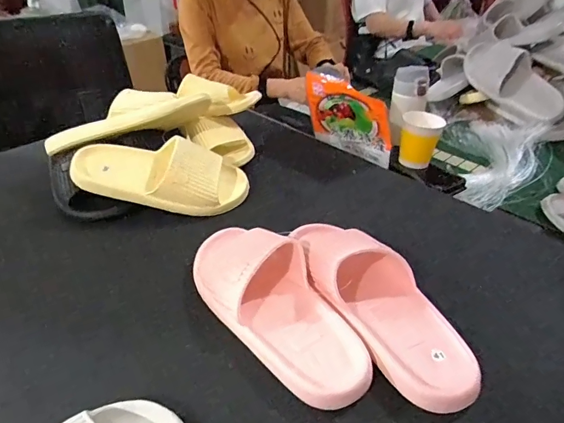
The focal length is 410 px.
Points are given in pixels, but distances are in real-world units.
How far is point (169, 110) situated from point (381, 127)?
0.353 m

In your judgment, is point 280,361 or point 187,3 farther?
point 187,3

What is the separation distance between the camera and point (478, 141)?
1.047 meters

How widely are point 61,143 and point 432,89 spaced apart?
42.84 inches

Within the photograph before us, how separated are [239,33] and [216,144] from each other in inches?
27.05

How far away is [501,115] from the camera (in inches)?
44.70

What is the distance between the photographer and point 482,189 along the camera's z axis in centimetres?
84.0

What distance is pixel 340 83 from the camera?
0.712 meters

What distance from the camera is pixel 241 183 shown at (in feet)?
2.149

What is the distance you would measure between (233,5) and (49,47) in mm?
528

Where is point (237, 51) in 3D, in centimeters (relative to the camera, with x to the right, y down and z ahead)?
(-13.8, -50.0, 129.2)

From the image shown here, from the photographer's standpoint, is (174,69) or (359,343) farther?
(174,69)

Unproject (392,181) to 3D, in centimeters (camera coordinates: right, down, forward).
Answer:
(19.4, -5.3, 72.8)

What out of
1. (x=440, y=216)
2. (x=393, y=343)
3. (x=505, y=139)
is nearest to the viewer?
(x=393, y=343)

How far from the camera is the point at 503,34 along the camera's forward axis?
1325 millimetres

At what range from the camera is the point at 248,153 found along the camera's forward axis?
736mm

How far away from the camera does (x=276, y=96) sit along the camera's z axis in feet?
3.724

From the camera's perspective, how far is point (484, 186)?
0.851 metres

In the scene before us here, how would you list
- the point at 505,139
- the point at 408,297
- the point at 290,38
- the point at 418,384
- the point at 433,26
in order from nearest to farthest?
the point at 418,384, the point at 408,297, the point at 505,139, the point at 290,38, the point at 433,26

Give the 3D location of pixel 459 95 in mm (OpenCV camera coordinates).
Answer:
(536, -352, 1255)

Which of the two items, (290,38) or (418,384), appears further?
(290,38)

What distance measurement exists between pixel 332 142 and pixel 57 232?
0.511 metres

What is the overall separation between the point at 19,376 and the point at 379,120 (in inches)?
23.60
